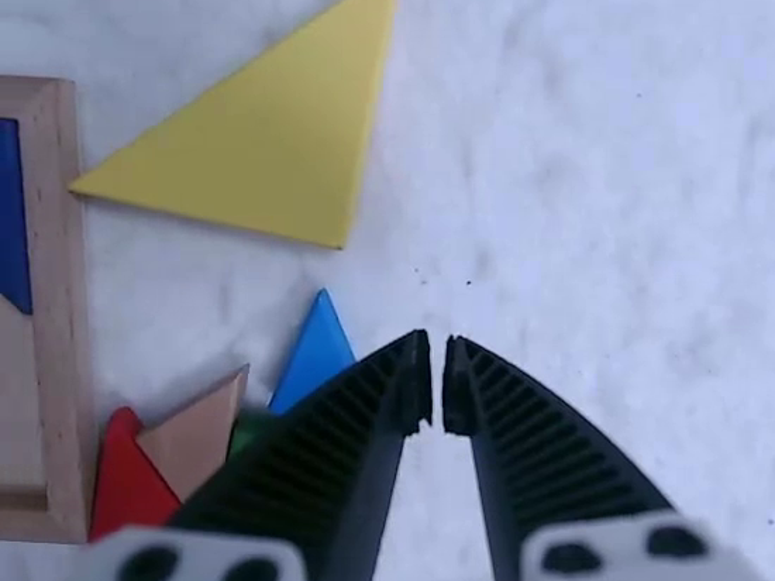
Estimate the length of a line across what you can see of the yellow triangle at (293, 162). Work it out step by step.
Real size ≈ 4.7 cm
Edge pixels: (233, 73), (346, 239)
Apparent size = √((346 − 233)² + (239 − 73)²) = 201 px
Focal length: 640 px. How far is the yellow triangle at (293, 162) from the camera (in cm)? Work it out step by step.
Depth = focal length × real size ÷ apparent size = 640 × 4.7 ÷ 201 = 15.0 cm
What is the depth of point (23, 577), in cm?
18.3
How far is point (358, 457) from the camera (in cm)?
9.4
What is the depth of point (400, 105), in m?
0.16
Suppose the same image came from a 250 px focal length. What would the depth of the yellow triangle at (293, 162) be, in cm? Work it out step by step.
Depth = focal length × real size ÷ apparent size = 250 × 4.7 ÷ 201 = 5.8 cm
